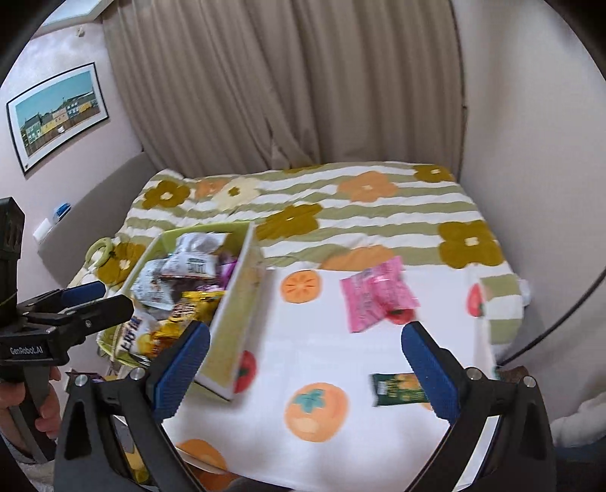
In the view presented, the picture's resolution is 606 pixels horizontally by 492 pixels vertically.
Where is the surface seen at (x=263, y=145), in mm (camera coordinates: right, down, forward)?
(-246, -701, 1299)

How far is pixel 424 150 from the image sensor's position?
118.3cm

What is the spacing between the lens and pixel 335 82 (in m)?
0.975

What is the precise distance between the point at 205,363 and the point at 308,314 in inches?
8.33

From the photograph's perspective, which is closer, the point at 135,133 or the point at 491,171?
the point at 491,171

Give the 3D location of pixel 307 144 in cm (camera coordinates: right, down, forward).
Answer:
(2.6, -68.9, 127.7)

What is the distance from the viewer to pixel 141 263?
41.4cm

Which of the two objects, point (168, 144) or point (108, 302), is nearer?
point (108, 302)

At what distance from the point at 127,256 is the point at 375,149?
1487mm

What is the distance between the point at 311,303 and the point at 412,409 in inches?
10.24

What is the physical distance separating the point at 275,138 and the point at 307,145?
0.196m

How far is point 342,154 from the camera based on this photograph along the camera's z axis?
4.244 feet

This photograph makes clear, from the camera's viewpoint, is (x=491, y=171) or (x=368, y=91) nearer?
(x=491, y=171)

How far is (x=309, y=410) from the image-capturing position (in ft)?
0.952

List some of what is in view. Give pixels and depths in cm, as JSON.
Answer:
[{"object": "small dark green packet", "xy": [398, 388], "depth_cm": 28.0}, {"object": "pink packet", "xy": [373, 298], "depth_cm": 35.6}, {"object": "white fruit-print cloth", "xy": [341, 356], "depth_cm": 34.5}]

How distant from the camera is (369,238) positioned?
2.613 ft

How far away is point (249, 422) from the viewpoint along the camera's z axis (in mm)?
284

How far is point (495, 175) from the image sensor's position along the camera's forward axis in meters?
0.750
